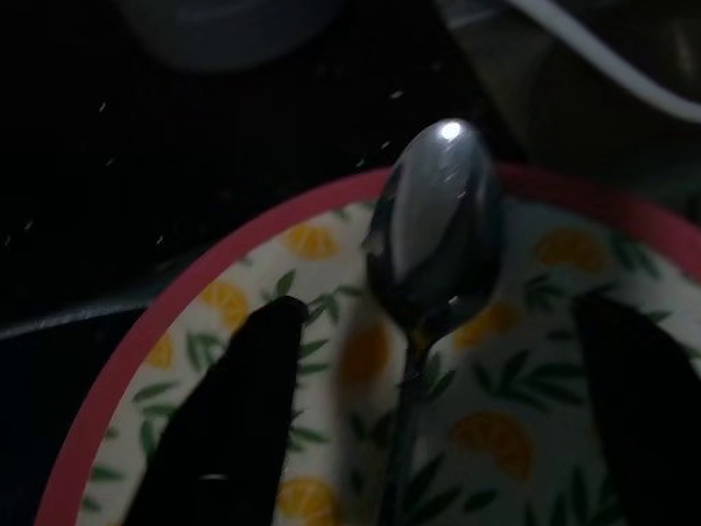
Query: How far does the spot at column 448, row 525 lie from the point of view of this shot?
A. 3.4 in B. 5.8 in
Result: B
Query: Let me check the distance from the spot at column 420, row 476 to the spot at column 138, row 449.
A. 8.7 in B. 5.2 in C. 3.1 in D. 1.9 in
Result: C
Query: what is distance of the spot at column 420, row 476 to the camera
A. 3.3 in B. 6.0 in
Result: B
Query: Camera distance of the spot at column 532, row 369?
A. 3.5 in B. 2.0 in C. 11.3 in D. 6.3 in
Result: D
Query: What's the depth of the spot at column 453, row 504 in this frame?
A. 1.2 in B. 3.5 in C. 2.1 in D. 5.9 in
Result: D
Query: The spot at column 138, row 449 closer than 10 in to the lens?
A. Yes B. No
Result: A
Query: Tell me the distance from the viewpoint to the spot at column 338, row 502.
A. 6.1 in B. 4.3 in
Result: A
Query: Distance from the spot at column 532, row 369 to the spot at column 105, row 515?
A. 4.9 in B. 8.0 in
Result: A
